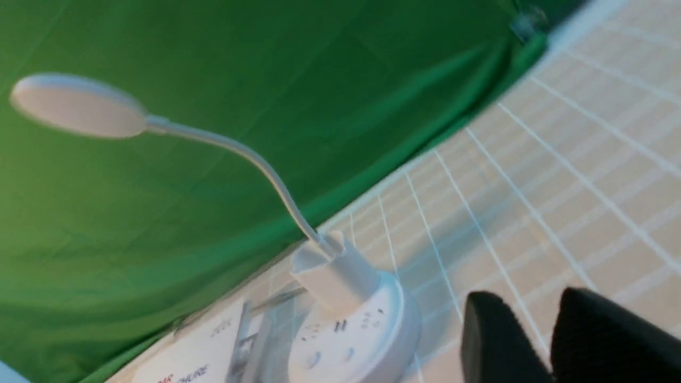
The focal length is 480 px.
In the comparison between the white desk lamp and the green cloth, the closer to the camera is the white desk lamp.
